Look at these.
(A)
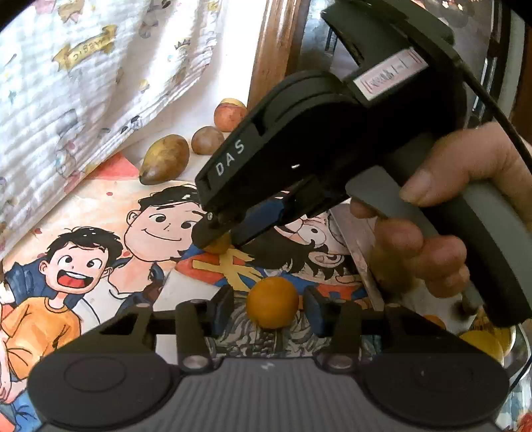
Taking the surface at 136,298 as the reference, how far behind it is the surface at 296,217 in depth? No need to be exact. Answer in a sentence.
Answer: The surface at 296,217 sits deeper in the scene than the surface at 136,298, by 39 millimetres.
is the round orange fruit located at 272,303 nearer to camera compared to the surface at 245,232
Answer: yep
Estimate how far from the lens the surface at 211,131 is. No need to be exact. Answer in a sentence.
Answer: The depth of the surface at 211,131 is 338 millimetres.
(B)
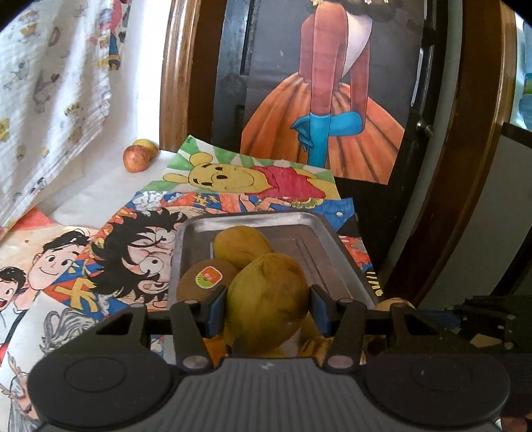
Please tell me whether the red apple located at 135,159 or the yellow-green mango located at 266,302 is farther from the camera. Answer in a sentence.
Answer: Between the red apple located at 135,159 and the yellow-green mango located at 266,302, the greater distance from the camera belongs to the red apple.
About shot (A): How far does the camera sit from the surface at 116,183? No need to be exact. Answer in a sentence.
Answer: The camera depth at the surface at 116,183 is 239 millimetres.
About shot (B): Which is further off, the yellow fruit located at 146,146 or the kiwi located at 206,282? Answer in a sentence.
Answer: For the yellow fruit located at 146,146 versus the kiwi located at 206,282, the deeper object is the yellow fruit.
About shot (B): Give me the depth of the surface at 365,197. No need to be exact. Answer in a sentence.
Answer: The surface at 365,197 sits 927 millimetres from the camera.
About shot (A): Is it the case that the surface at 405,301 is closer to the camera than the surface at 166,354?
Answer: nope
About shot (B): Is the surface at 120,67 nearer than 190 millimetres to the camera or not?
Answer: nope
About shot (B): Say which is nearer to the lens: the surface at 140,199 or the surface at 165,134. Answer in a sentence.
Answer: Comparing the surface at 140,199 and the surface at 165,134, the smaller distance from the camera belongs to the surface at 140,199.
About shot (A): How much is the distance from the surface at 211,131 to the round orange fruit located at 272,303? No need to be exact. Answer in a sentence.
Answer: The straight-line distance between the surface at 211,131 and the round orange fruit located at 272,303 is 286 millimetres.
